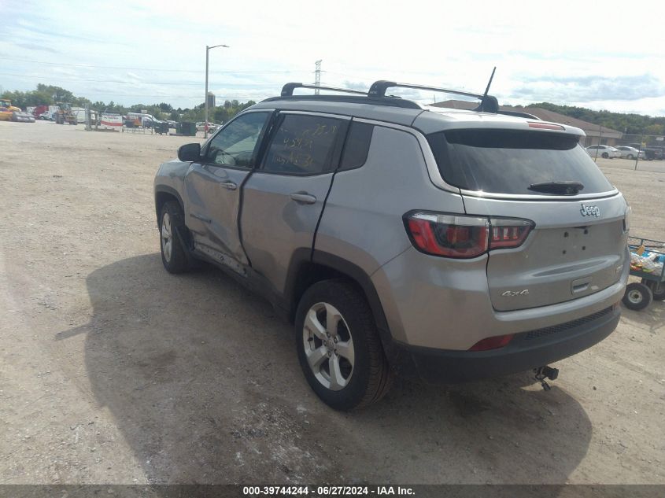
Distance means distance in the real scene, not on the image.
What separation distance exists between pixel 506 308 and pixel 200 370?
7.24 ft

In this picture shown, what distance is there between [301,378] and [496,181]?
196 cm

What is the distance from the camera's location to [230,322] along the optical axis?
4.54 meters

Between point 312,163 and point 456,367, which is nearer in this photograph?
point 456,367

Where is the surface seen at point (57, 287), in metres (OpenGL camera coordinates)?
(-2.74, -0.38, -5.05)

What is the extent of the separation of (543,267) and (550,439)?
1.20 m

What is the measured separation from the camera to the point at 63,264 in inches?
226

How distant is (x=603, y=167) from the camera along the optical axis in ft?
105

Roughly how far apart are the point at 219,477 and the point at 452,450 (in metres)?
1.35

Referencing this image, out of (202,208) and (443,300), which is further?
(202,208)

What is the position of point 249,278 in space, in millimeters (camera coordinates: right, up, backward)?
(-668, -235, -4098)

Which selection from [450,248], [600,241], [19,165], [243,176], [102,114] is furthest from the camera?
[102,114]

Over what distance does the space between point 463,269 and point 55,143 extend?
2348 cm

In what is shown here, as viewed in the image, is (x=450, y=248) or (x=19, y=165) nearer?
(x=450, y=248)

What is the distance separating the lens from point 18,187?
9781mm

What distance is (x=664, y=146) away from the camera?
51.2m

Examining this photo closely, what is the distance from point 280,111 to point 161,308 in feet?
7.03

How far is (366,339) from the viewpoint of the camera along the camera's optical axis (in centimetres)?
290

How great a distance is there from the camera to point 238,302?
16.4 ft

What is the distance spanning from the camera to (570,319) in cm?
288

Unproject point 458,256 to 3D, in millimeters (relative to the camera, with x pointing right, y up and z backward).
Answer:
(624, -39, -2510)

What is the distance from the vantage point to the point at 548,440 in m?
3.15

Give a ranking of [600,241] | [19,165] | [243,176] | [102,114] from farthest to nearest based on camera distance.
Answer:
[102,114]
[19,165]
[243,176]
[600,241]
